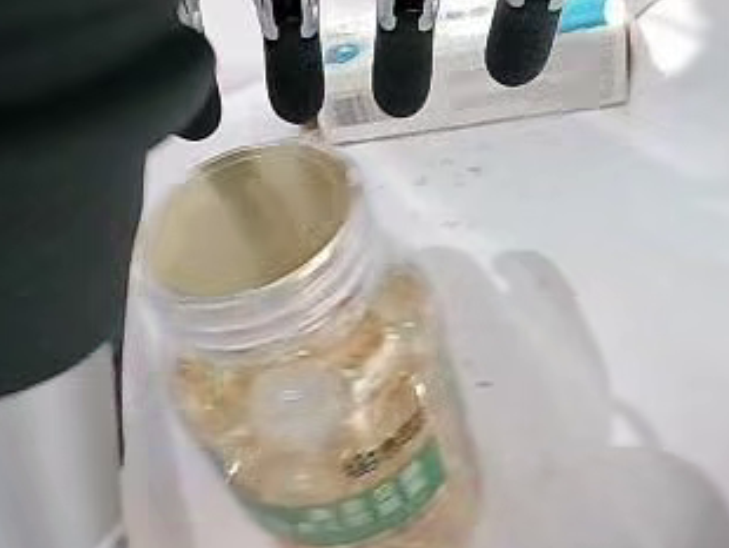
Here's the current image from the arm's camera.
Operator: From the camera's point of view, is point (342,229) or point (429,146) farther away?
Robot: point (429,146)
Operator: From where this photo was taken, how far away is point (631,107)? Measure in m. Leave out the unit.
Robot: 0.28
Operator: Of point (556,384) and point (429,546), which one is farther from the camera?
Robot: point (556,384)
